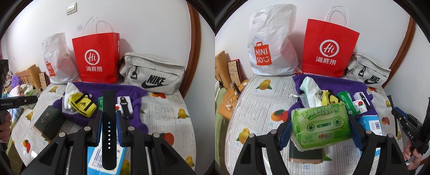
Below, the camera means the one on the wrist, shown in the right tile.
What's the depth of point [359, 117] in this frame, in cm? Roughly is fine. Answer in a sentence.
The z-distance from the camera to point [359, 117] is 27 cm.
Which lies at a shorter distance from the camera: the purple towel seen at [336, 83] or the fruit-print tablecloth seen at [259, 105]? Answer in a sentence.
Of the purple towel seen at [336, 83] and the fruit-print tablecloth seen at [259, 105], the one in front from the camera's view is the fruit-print tablecloth.
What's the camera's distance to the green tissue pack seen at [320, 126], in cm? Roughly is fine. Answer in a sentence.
The camera depth at the green tissue pack seen at [320, 126] is 9 cm.
